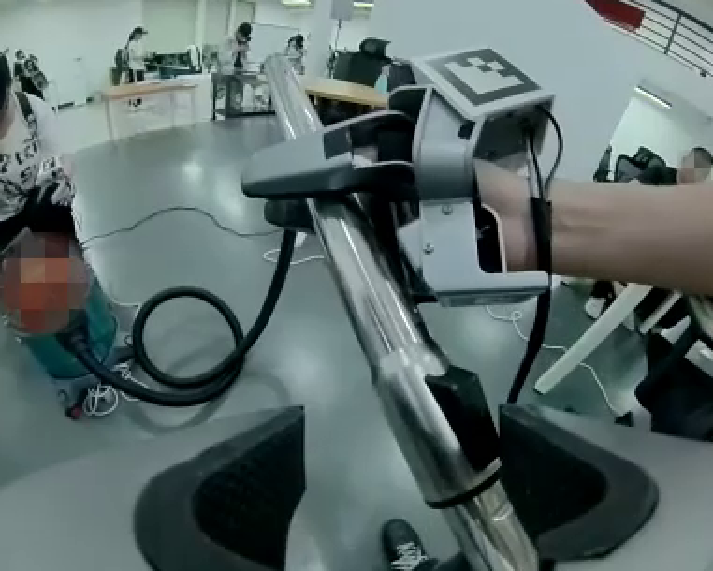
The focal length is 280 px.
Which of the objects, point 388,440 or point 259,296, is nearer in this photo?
point 388,440

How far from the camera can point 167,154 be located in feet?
7.604

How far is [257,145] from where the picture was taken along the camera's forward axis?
8.849 ft

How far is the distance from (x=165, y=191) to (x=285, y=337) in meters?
1.546

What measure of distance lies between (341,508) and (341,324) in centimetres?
69.5

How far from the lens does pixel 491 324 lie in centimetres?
131.9

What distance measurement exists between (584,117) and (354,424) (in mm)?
4046

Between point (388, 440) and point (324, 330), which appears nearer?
point (388, 440)

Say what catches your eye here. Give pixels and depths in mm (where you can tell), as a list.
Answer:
- hose [191, 358]: 1006 mm
- tube [369, 285]

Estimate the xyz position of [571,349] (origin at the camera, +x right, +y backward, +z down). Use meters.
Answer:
(0.821, -0.895, 0.261)

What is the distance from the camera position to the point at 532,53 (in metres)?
2.411

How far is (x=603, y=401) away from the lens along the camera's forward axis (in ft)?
3.333

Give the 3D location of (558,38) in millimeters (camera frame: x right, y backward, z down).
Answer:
(2299, -2137, -2989)

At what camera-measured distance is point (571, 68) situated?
223.7 centimetres

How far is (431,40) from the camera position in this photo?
3.037 metres

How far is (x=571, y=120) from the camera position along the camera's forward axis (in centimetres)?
255.5

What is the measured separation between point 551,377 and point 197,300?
1.539m

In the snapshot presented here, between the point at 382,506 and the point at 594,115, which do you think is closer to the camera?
the point at 382,506
